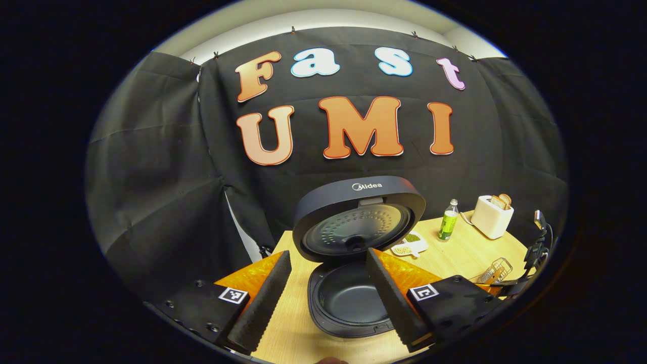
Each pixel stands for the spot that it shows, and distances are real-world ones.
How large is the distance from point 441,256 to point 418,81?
0.87m

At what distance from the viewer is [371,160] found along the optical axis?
0.68 metres

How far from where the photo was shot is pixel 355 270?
13.16 inches

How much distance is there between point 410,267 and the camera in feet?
0.29

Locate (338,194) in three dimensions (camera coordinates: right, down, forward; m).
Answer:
(0.019, 0.012, 0.192)

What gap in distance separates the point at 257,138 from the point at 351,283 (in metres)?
0.79

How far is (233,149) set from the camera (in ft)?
2.63

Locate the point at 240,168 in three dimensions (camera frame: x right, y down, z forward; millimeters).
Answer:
(-484, -114, 851)

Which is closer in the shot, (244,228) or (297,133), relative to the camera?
(297,133)

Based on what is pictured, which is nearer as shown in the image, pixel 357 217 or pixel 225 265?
pixel 357 217

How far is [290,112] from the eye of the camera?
658 millimetres

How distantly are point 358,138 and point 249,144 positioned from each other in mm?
543

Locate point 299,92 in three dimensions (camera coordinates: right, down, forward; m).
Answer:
(-0.106, -0.479, 0.620)

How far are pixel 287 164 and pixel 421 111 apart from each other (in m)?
0.70

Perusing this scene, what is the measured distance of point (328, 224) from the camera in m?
0.25

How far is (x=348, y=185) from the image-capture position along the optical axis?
0.20 meters

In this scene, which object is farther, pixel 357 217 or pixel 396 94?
pixel 396 94

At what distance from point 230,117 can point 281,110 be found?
0.34m

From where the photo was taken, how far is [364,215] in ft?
0.82

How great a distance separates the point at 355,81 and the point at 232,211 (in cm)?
109.3

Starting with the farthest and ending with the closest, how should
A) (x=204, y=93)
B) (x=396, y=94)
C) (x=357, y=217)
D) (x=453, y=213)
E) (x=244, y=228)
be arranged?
(x=244, y=228), (x=204, y=93), (x=396, y=94), (x=453, y=213), (x=357, y=217)

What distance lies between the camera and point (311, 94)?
24.23 inches

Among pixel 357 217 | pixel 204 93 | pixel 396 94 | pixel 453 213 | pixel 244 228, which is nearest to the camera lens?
pixel 357 217
